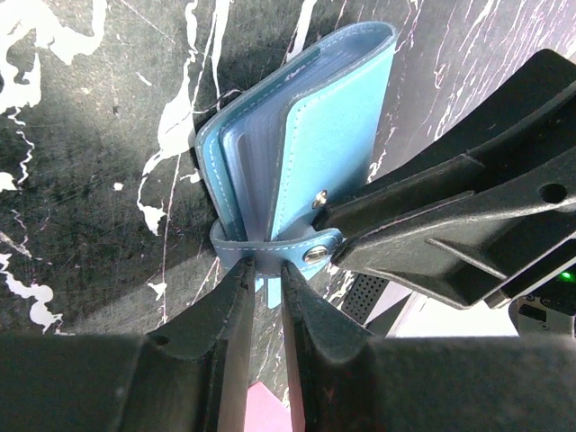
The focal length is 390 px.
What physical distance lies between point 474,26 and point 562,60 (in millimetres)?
101

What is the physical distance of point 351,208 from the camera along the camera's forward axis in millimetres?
152

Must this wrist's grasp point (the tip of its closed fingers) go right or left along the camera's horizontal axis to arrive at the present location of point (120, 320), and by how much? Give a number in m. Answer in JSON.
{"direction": "left", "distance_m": 0.051}

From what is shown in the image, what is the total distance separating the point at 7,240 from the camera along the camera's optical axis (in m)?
0.088

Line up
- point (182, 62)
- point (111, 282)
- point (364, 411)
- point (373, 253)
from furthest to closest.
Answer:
point (373, 253) → point (111, 282) → point (182, 62) → point (364, 411)

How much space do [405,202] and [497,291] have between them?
2.64 inches

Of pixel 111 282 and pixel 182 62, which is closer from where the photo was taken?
pixel 182 62

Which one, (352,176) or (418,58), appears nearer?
(352,176)

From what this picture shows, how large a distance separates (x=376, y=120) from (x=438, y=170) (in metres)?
0.035

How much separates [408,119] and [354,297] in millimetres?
172

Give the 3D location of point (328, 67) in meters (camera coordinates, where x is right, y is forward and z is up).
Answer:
(0.013, 0.127, 0.048)

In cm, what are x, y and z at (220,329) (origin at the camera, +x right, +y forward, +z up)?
(-1.4, 8.0, -2.3)

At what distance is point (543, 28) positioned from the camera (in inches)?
15.12

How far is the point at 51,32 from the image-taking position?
0.074 m

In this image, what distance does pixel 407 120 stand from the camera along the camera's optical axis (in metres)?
0.240

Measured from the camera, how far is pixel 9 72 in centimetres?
7.2

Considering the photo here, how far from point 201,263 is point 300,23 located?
0.307 feet

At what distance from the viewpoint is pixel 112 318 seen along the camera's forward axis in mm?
131

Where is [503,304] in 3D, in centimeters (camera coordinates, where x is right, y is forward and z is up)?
(10.1, 18.5, -4.2)

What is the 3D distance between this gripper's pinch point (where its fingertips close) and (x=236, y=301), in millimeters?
52

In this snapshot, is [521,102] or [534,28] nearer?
[521,102]

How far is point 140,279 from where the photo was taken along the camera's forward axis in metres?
0.131

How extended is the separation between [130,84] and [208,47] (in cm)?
2.4

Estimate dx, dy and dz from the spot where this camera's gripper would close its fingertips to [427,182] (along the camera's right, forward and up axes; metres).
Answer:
(0.065, 0.010, 0.033)

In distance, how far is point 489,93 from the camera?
36.0 cm

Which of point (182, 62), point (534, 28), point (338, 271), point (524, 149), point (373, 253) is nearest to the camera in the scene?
point (182, 62)

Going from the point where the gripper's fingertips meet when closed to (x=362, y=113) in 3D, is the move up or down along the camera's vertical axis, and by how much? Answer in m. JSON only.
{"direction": "up", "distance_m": 0.054}
